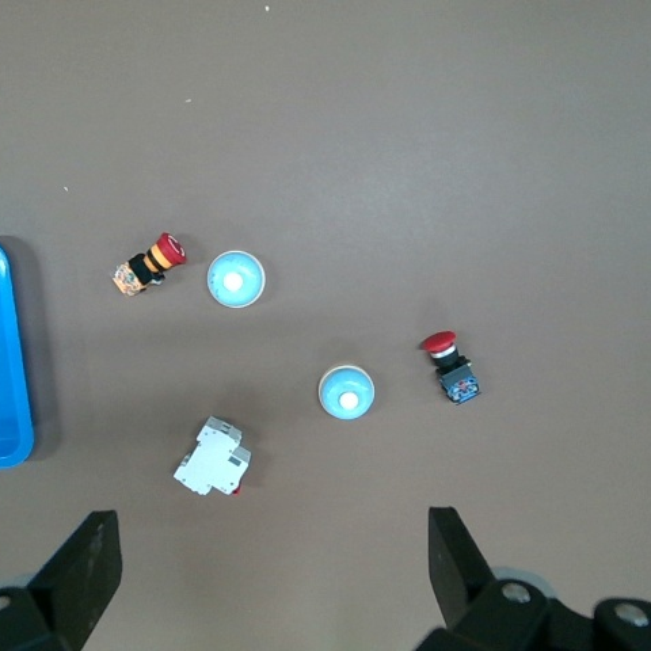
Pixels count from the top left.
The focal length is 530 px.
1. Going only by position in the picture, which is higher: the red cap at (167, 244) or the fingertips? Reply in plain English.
In the picture, the red cap at (167, 244) appears higher than the fingertips.
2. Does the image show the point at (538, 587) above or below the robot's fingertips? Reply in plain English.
In the image, the point at (538, 587) is below the robot's fingertips.
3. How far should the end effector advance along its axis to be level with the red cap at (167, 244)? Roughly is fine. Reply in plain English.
Looks like 411 millimetres.
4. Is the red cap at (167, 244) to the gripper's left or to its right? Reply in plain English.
My answer: left.
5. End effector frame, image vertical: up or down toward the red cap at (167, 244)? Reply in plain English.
Should be up.
